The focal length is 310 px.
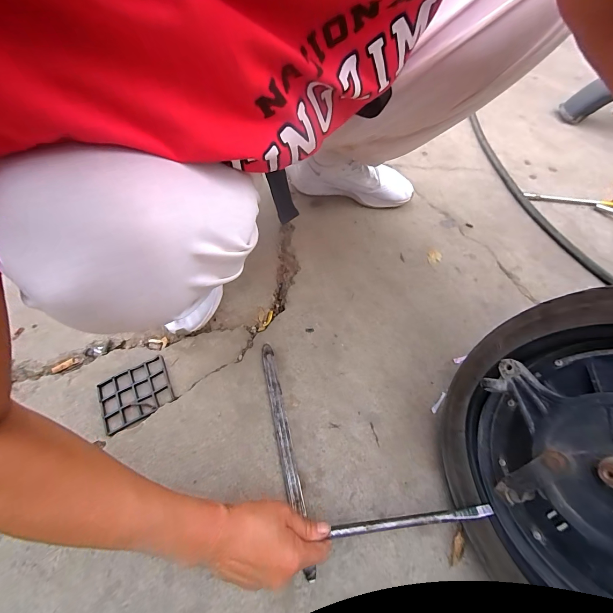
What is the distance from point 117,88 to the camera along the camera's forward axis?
0.453 feet

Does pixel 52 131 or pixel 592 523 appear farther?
pixel 592 523

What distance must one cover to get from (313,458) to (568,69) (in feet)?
5.088

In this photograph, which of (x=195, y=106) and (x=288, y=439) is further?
(x=288, y=439)

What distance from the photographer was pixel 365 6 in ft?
0.584

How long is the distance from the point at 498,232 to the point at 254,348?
574 millimetres

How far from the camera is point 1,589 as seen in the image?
0.327 metres

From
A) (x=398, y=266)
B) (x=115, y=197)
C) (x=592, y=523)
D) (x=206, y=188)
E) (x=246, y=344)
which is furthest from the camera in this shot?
(x=398, y=266)

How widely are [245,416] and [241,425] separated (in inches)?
0.52

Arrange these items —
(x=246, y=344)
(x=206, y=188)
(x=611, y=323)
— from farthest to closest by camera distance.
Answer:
(x=246, y=344) → (x=611, y=323) → (x=206, y=188)

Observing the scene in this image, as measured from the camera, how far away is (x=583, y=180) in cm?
79.6

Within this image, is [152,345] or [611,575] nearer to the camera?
[611,575]

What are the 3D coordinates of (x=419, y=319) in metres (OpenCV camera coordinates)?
(0.199, 0.023, 0.549)

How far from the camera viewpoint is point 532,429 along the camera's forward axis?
0.306m

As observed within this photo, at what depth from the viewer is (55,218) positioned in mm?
145

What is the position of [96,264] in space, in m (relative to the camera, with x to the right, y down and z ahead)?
(-0.103, -0.020, 0.152)

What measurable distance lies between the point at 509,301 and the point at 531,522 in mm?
374

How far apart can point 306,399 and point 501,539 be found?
0.268m

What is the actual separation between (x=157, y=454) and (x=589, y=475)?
461mm

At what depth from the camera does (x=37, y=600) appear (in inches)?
12.71

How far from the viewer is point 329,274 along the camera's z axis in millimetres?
581

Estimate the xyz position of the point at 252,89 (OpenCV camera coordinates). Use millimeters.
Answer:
(-30, -118, 171)

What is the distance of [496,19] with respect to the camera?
1.003ft
